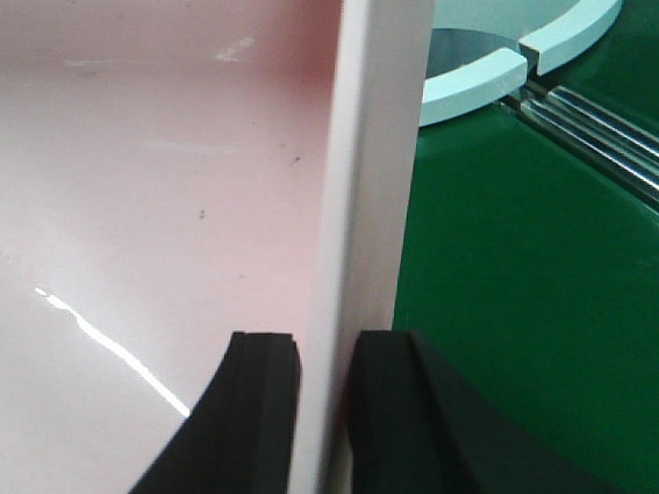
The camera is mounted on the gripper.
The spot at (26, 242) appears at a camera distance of 23.2 cm.
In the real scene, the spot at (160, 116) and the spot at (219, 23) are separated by 4.5 cm, point to point.
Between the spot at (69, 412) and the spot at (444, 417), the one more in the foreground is the spot at (444, 417).
